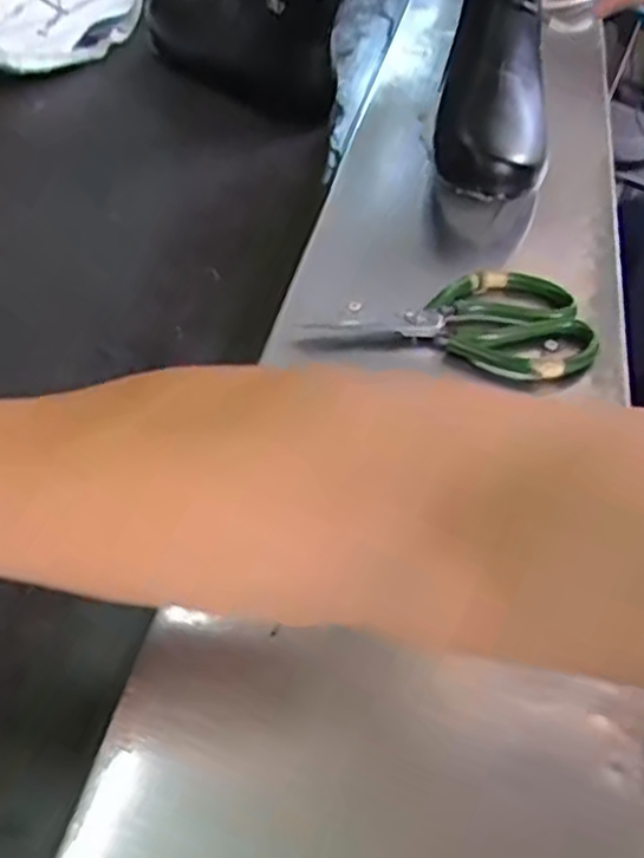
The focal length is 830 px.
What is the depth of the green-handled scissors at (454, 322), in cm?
55.1
